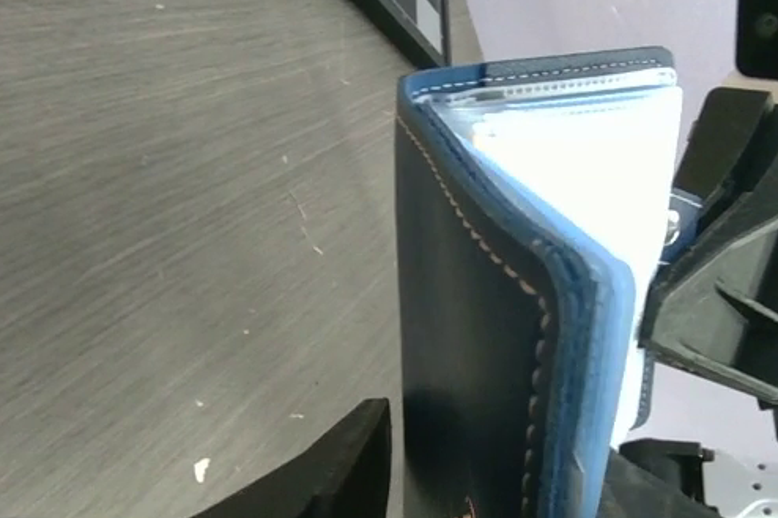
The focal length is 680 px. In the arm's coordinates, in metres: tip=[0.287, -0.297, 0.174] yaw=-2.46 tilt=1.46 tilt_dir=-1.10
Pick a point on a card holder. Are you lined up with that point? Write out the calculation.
Card holder: at (537, 139)
Spot straight below the gripper: (20, 488)
Offset right in the image: about -0.037 m (as if seen from straight overhead; perspective puts the point's pixel right of the landing spot)
Offset up in the image: about 0.034 m
Image right, in the arm's axes = (cos(yaw), sin(yaw)) = (cos(-2.46), sin(-2.46)) = (-0.777, -0.630)
Image up, in the arm's axes = (-sin(yaw), cos(yaw)) = (0.630, -0.777)
Move = offset right * image right + offset up * image up = -0.037 * (-0.777, -0.630) + 0.034 * (0.630, -0.777) = (0.050, -0.003) m
New position = tip + move = (0.287, -0.297) + (0.050, -0.003) = (0.337, -0.300) m
Length of the move = sqrt(0.050^2 + (-0.003)^2) = 0.050 m
Lined up (within 0.02 m)? 0.050 >= 0.02, so no
